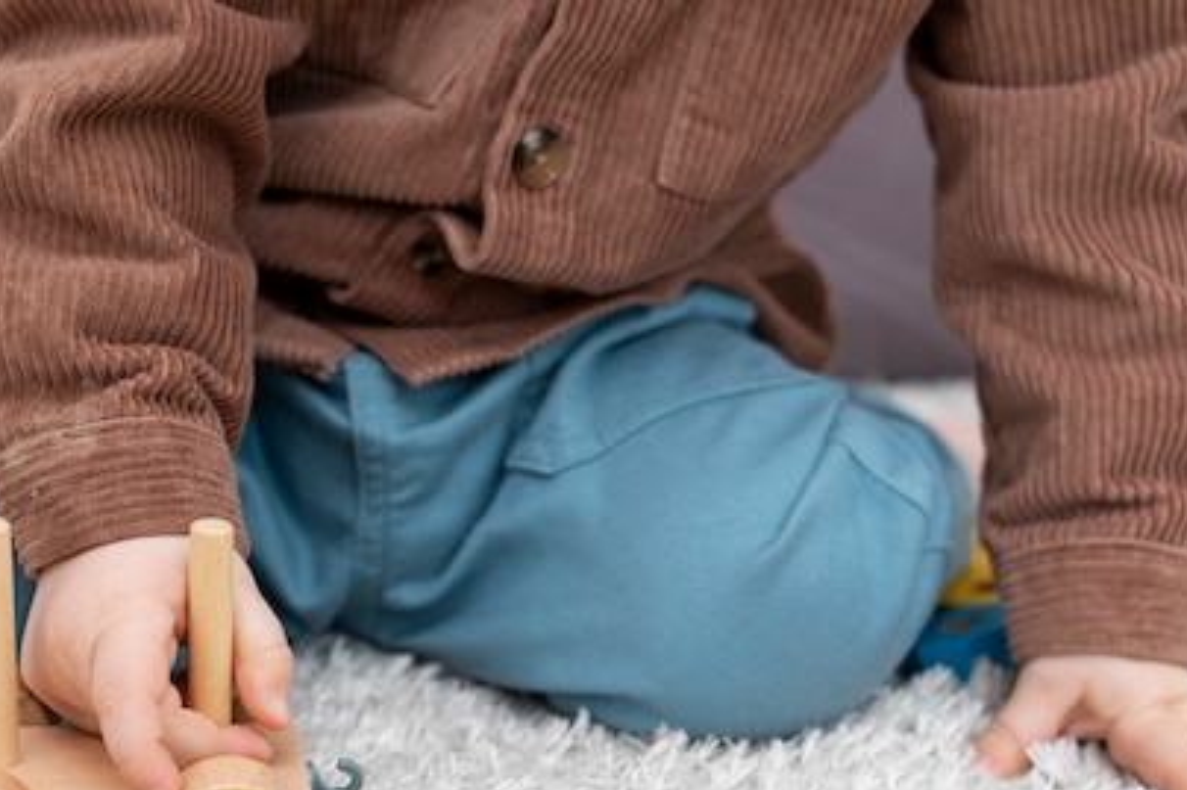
Who's farther from the camera here, pixel <994, 256> or the jacket cuff located at <110, 486>?
Answer:
Pixel <994, 256>
So how far is pixel <994, 256> from pixel <274, 518>?
Answer:
22.8 cm
Which of the wooden toy on rug located at <71, 779> or the blue jeans is the shorter distance from the camera?
Answer:
The wooden toy on rug
Would the wooden peg located at <210, 618> be more than 140 cm from the camera in this shot? Answer yes or no.
Answer:
No
Depth of pixel <897, 530> from the viewer?
Answer:
90.6 cm
Can you tell how far pixel <744, 606> is from the camera?
Answer:
87.8 cm
